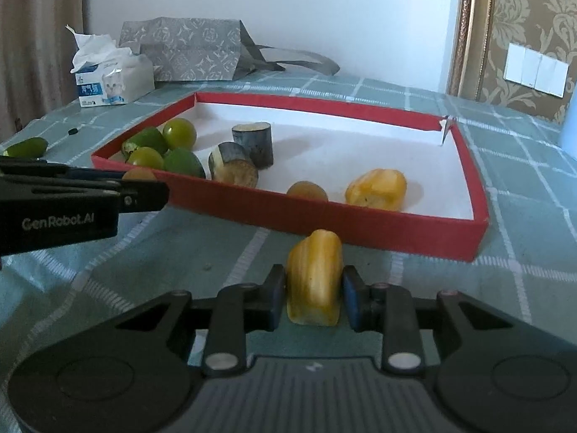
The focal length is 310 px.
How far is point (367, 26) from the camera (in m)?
0.703
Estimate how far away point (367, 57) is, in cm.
74.6
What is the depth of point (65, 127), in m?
0.375
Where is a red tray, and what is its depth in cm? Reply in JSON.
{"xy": [364, 219], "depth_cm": 18.4}
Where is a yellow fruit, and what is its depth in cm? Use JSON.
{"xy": [315, 277], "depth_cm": 12.7}
